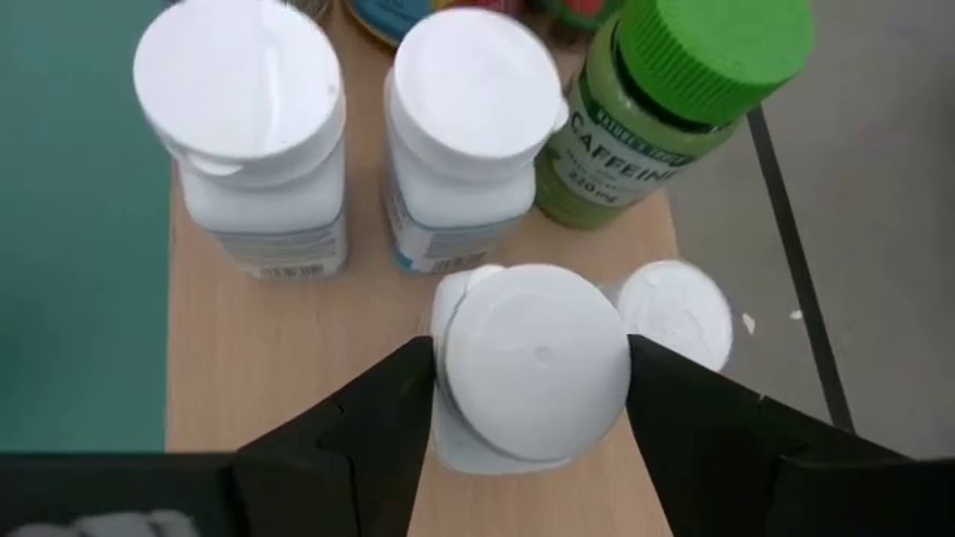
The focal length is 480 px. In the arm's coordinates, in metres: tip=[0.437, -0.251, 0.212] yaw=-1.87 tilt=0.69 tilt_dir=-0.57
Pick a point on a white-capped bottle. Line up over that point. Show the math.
White-capped bottle: at (531, 358)
Going straight down, the gripper lands at: (526, 351)
Offset right in the image ≈ -0.004 m
Offset up in the image ≈ -0.003 m
Image right, in the arm's axes = (cos(yaw), sin(yaw)) = (cos(-1.87), sin(-1.87)) = (-0.295, -0.956)
Image up, in the arm's axes = (-sin(yaw), cos(yaw)) = (0.956, -0.295)
Move = offset right × image right + offset up × image up = -0.004 × (-0.295, -0.956) + (-0.003) × (0.956, -0.295) = (-0.002, 0.005) m
Goal = tip + move = (0.437, -0.251) + (-0.002, 0.005) = (0.435, -0.246) m
Distance to move = √((-0.002)² + 0.005²) = 0.005 m
Lined up before moving (within 0.02 m)? 0.005 < 0.02, so yes
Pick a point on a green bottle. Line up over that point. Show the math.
Green bottle: at (655, 103)
Going straight down, the gripper lands at: (526, 351)
Offset right in the image ≈ 0.037 m
Offset up in the image ≈ 0.067 m
Image right, in the arm's axes = (cos(yaw), sin(yaw)) = (cos(-1.87), sin(-1.87)) = (-0.295, -0.956)
Image up, in the arm's axes = (-sin(yaw), cos(yaw)) = (0.956, -0.295)
Move = offset right × image right + offset up × image up = 0.037 × (-0.295, -0.956) + 0.067 × (0.956, -0.295) = (0.053, -0.055) m
Goal = tip + move = (0.437, -0.251) + (0.053, -0.055) = (0.490, -0.306) m
Distance to move = √(0.053² + (-0.055)²) = 0.076 m
Lined up before moving (within 0.02 m)? 0.076 ≥ 0.02, so no
